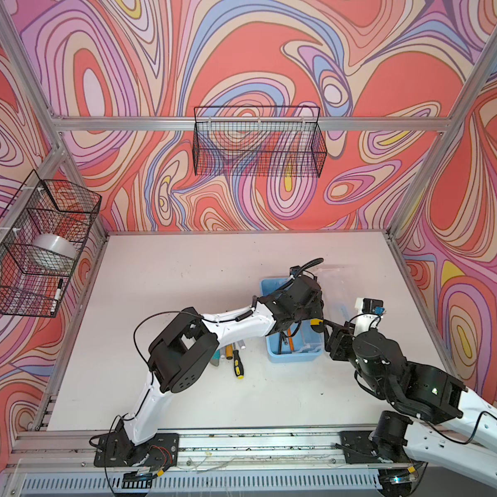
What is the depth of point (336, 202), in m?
1.177
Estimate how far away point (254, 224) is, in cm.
126.3
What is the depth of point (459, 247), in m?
0.902
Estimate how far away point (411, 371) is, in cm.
54.9
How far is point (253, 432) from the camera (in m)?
0.777
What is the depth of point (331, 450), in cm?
76.4
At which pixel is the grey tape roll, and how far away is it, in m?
(54, 254), 0.712 m
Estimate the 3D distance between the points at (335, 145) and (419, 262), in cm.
53.0
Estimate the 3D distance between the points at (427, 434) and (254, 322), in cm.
42.0
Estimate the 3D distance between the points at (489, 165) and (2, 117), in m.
1.249
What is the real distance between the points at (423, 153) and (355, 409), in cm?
85.2
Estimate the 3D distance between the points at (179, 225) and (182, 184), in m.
0.198
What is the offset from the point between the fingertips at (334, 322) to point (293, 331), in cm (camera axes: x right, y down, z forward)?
-8.6, 4.1, 7.3
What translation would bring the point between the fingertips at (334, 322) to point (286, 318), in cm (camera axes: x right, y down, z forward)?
-12.3, -1.5, -3.9
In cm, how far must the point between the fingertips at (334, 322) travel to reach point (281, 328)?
14.0
